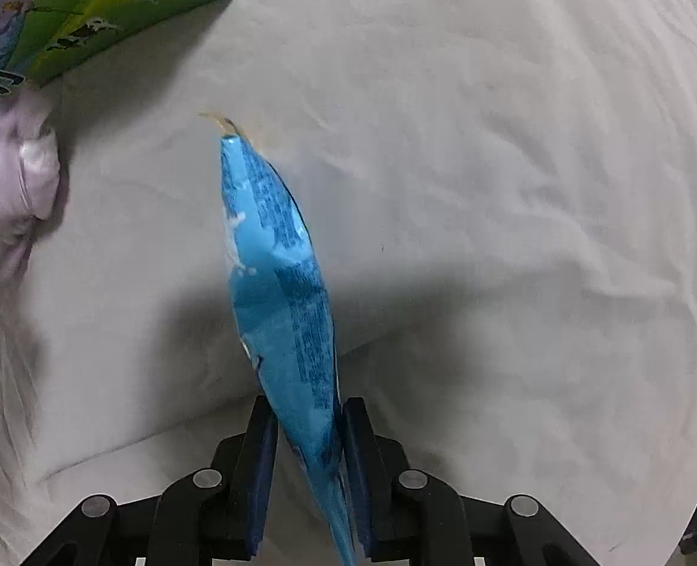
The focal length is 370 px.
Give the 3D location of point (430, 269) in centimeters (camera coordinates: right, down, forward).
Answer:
(3.1, -0.5, 13.7)

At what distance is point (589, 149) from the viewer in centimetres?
12.6

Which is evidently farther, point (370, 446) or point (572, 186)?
point (572, 186)

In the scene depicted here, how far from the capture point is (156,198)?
142mm

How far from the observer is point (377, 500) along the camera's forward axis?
67 mm

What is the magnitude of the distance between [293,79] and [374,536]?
152 millimetres

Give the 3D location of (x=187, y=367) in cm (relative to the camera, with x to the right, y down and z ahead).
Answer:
(-6.9, 3.6, 14.5)

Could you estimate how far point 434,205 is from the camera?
5.27 inches

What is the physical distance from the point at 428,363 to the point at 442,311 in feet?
0.07

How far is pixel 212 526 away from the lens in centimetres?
5.6

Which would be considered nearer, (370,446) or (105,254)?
(370,446)

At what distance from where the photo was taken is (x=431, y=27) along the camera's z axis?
12.5 cm

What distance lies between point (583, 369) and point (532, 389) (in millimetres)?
27

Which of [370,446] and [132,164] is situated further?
[132,164]

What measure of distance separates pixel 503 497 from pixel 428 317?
0.319ft

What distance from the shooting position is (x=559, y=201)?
0.13 m

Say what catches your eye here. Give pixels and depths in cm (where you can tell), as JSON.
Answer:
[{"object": "white table cover", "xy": [490, 205], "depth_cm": 13.2}, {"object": "blue snack packet", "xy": [280, 290]}]

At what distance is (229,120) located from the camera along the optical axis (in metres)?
0.13
